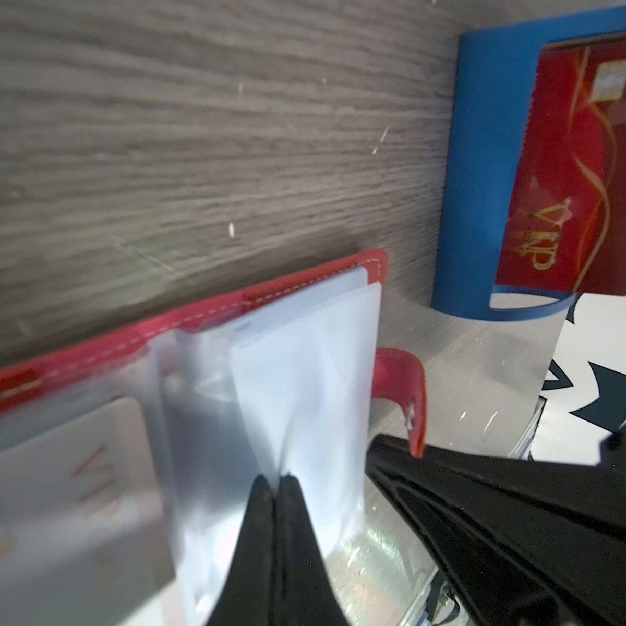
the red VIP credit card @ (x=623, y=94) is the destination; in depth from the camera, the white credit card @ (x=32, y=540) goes farther
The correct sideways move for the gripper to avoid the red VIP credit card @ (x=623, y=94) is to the left.
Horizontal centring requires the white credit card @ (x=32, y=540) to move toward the right.
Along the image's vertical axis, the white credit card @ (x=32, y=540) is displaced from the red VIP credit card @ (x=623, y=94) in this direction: down.
